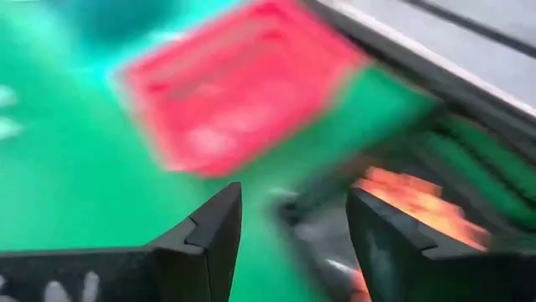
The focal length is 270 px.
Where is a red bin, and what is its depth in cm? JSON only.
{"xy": [243, 92], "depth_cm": 26.0}
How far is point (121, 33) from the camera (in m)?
0.325
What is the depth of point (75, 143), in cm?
26.1
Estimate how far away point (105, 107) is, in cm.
27.8
